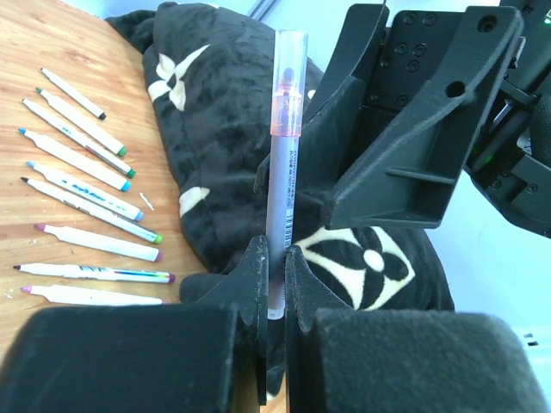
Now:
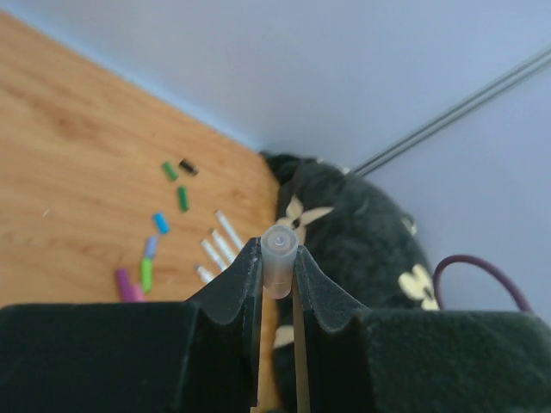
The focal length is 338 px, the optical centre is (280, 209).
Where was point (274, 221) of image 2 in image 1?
[145, 90]
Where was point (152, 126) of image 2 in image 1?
out of view
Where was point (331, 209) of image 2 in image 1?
[207, 46]
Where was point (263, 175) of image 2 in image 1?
[116, 42]
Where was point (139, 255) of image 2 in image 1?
out of view
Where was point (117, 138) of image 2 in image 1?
out of view
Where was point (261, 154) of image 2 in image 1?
[105, 19]
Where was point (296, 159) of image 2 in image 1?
[152, 14]
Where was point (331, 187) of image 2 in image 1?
[202, 23]
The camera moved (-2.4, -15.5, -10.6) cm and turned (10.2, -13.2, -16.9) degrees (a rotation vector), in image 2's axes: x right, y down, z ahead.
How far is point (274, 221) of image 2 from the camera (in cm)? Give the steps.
Match in image 1: (145, 90)
Lens distortion: small
Corrected for the turn = (145, 90) rotated by (-10.2, 13.2, 16.9) degrees = (260, 138)
Disparity in y = 138 − 221 = -83 px
Pixels from centre = 138 − 209 = -71 px
Depth = (focal length × move down − pixels from centre × move ahead) / disparity = (338 × (-15.5) − (-71) × (-10.6)) / (-83) = (-5239 − 752.6) / (-83) = -5991.6 / (-83) = 72.2 cm
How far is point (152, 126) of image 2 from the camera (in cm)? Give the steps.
Match in image 1: out of view, so can't triangulate
Estimated depth ≈ 56.9 cm
